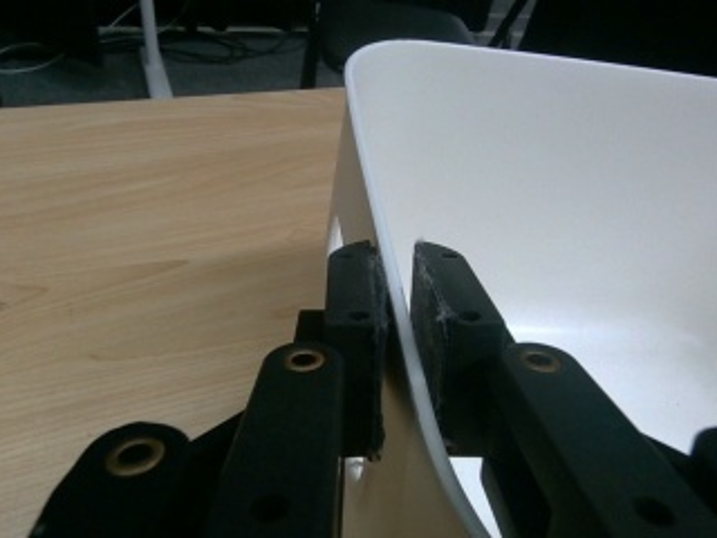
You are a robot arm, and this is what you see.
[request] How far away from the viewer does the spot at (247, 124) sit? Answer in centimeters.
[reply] 39.9 centimeters
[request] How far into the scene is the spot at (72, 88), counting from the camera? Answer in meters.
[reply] 1.528 meters
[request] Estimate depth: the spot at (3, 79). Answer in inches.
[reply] 58.9 inches
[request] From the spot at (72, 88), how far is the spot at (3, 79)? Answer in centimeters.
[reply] 20.8 centimeters
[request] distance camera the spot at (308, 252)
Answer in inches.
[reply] 11.9 inches
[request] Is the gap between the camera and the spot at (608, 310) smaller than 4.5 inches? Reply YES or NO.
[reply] NO
